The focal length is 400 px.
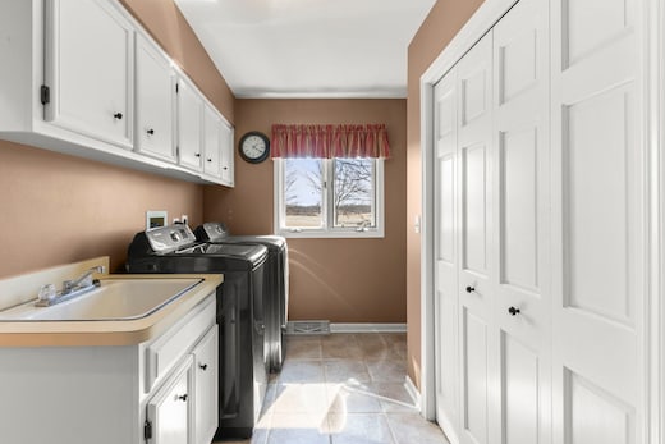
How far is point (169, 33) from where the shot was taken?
2126 mm

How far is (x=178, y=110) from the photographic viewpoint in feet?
7.28

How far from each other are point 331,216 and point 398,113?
1263mm

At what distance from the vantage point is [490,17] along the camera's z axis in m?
1.62

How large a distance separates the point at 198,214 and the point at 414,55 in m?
2.34

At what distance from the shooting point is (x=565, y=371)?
4.06 ft

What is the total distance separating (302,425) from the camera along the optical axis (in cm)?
235

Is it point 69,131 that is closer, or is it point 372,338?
point 69,131

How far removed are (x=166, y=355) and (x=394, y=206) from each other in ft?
10.3

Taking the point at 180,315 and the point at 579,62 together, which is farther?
the point at 180,315

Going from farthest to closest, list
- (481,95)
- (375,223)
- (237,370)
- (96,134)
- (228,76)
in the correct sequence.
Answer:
(375,223), (228,76), (237,370), (481,95), (96,134)

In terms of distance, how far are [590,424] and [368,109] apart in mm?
3448

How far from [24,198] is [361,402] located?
218cm

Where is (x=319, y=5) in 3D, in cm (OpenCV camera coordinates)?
(-8, -126, 230)

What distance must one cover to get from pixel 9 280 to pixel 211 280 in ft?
2.64

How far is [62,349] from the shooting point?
43.4 inches

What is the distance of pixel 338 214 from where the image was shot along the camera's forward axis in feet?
13.8

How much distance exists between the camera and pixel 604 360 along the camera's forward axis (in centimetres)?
107

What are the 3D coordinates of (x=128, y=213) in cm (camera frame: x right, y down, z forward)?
(-117, -5, 222)

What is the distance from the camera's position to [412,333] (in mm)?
2812

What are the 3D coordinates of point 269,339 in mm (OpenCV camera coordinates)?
(-438, 801, 2749)

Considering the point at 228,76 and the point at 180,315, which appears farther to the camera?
the point at 228,76

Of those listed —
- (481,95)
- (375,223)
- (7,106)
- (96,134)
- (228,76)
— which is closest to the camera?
(7,106)
